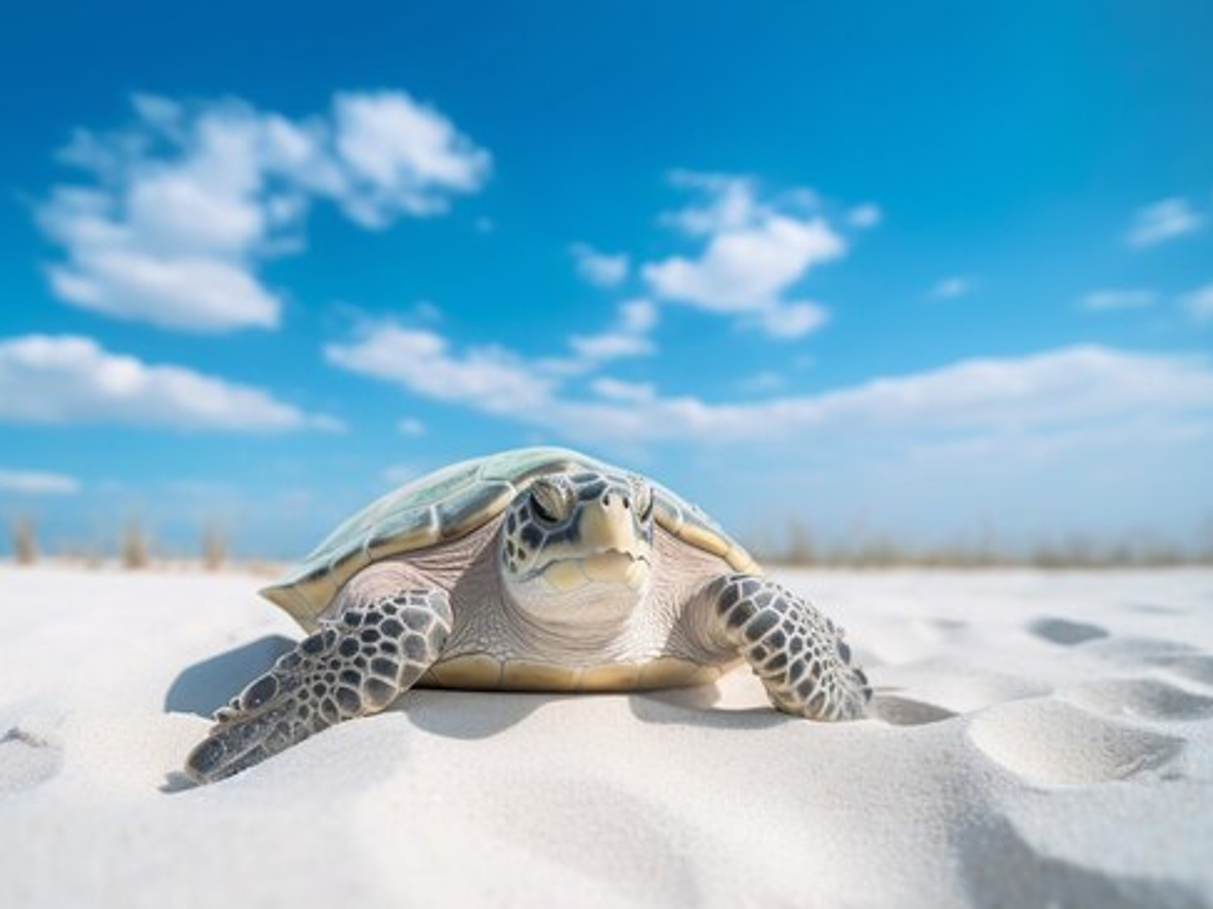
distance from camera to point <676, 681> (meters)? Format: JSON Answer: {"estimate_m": 1.090}
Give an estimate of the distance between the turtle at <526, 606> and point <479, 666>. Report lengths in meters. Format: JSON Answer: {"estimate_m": 0.089}
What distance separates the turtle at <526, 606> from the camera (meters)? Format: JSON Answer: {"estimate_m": 1.012}
